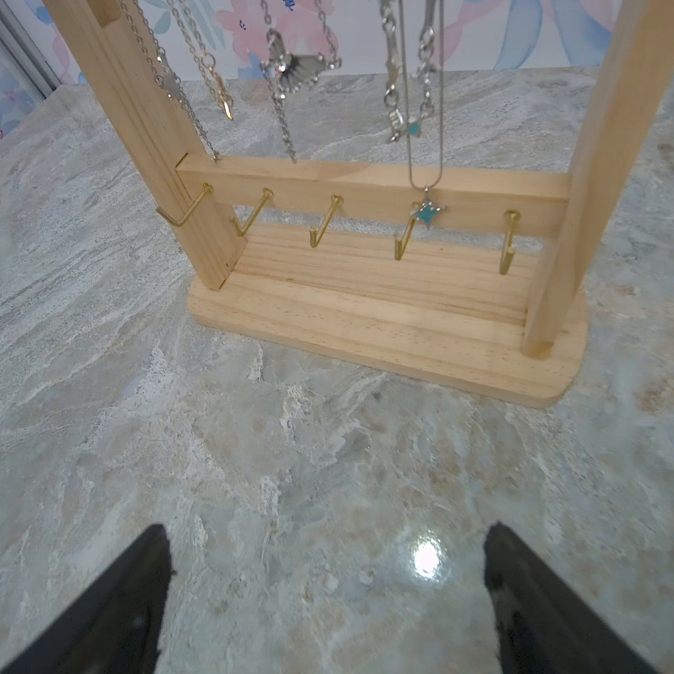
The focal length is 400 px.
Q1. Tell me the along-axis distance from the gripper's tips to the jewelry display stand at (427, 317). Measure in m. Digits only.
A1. 0.152

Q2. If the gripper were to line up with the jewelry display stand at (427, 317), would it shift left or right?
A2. right

